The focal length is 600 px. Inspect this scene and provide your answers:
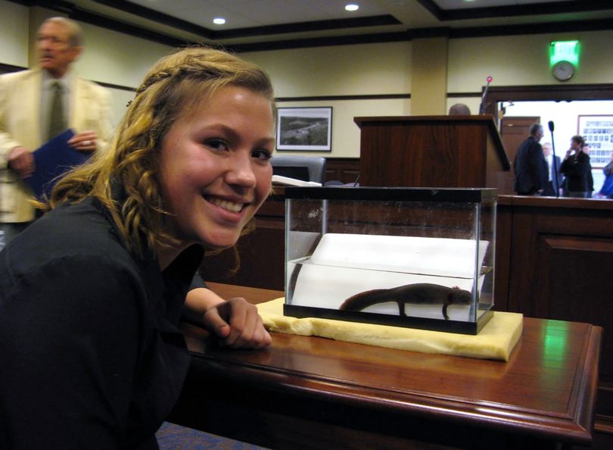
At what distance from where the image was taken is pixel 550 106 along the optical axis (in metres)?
11.5

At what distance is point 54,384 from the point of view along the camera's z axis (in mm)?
690

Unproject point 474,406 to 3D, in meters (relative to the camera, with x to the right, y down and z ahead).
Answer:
(0.22, 0.23, 0.77)

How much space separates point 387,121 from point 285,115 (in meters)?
7.48

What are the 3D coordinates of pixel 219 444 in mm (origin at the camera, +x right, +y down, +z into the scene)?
(-352, 889, 2436)

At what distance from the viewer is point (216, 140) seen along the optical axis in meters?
0.92

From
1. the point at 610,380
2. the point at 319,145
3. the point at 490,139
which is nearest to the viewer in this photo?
the point at 610,380

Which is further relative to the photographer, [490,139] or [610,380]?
[490,139]

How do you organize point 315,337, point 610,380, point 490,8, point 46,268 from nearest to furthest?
point 46,268, point 315,337, point 610,380, point 490,8

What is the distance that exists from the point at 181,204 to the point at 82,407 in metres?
0.33

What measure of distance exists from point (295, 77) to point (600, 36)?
449 cm

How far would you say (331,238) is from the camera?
1.25 m

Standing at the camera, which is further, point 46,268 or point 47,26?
point 47,26

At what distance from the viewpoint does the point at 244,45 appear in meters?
10.2

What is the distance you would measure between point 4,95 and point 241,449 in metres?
1.80

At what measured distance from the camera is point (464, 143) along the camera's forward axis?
2.48 meters

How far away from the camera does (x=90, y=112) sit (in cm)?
263

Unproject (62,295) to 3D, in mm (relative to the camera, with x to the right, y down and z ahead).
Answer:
(-289, 84, 711)

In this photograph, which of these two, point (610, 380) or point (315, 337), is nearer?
point (315, 337)

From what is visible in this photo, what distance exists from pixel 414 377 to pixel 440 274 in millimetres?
263

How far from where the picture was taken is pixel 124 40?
9.00 metres

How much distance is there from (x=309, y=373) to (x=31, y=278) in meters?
0.41

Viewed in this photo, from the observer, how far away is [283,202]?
277cm
